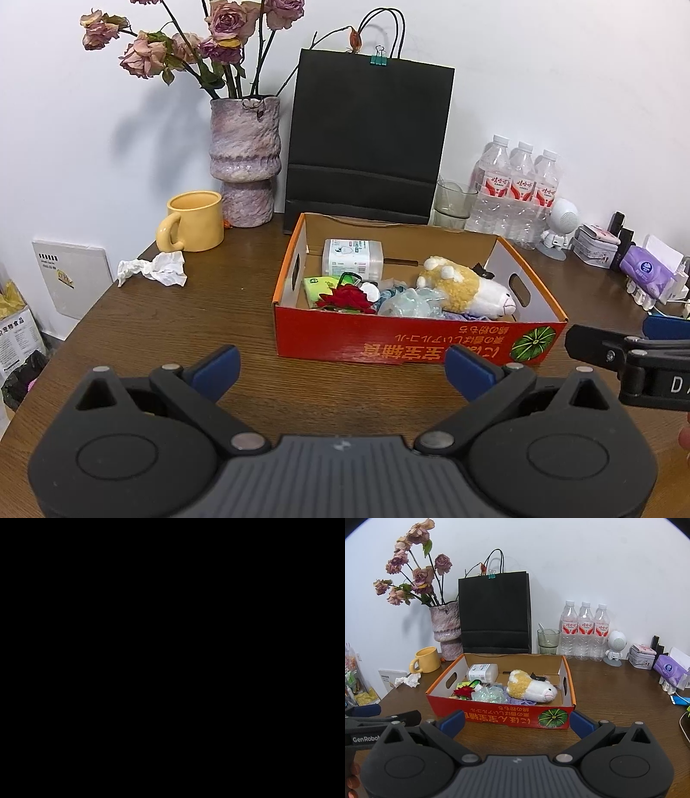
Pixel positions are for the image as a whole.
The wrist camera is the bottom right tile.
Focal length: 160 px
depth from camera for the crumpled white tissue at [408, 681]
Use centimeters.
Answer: Looks like 49.1 centimeters.
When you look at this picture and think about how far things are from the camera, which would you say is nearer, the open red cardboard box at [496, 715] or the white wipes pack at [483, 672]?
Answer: Closer: the open red cardboard box
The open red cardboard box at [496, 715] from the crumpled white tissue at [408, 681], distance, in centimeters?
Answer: Roughly 39.9 centimeters in a straight line.
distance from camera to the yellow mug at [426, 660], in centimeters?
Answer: It's about 53.5 centimeters away.
